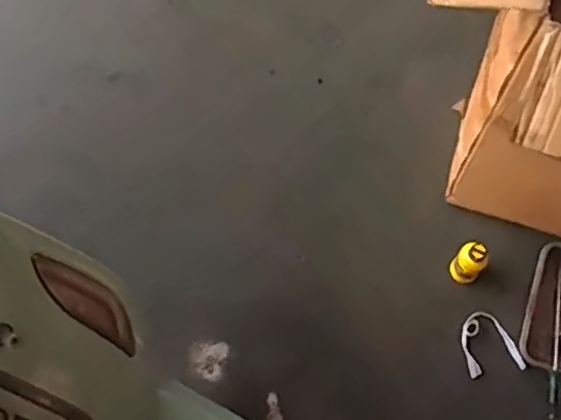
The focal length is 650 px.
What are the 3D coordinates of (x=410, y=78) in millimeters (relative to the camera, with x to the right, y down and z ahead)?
(319, -317, 1550)

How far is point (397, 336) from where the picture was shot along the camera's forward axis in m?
1.44

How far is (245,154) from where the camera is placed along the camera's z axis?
154.5 cm

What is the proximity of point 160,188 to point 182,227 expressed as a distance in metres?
0.10

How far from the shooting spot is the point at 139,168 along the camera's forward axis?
1.51 meters

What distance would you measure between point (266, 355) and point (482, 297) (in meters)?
0.49

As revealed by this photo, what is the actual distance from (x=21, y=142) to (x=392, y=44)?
0.88 meters

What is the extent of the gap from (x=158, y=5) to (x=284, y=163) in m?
0.49

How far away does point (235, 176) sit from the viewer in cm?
154.8

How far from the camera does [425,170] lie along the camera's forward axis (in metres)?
1.52

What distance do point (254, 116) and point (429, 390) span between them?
2.414ft

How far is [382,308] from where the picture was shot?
4.838ft

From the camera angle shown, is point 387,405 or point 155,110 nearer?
point 387,405

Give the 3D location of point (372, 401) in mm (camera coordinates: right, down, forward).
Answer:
(193, 395, 1325)

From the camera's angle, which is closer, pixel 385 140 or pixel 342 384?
pixel 342 384

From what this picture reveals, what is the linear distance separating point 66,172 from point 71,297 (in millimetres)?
817

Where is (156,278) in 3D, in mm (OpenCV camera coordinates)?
(-280, 159, 1550)

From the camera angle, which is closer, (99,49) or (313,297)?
(313,297)

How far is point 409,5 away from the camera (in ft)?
5.18

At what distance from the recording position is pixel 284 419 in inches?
53.20

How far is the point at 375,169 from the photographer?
1.54 metres
